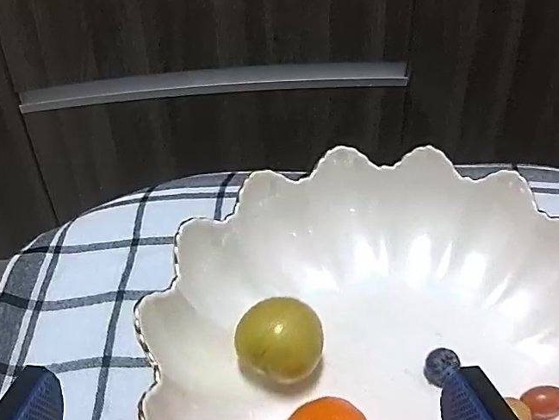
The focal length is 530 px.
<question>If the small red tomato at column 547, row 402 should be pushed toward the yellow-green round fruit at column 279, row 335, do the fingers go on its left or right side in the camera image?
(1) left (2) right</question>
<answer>(2) right</answer>
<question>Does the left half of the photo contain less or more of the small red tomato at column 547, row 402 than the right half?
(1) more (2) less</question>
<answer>(2) less</answer>
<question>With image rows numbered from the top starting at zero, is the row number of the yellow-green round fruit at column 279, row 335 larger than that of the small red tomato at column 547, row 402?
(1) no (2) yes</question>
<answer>(1) no</answer>
